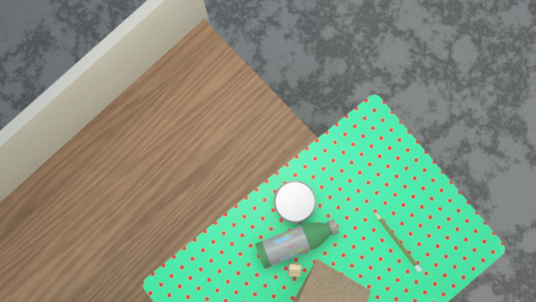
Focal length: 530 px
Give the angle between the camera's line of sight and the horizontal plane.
84°
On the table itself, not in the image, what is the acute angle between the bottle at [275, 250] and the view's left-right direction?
21°
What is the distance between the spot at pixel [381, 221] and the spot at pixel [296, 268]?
0.200 m
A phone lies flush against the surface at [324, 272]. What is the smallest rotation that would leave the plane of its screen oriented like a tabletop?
37°
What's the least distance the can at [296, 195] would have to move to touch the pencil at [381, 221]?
0.125 m
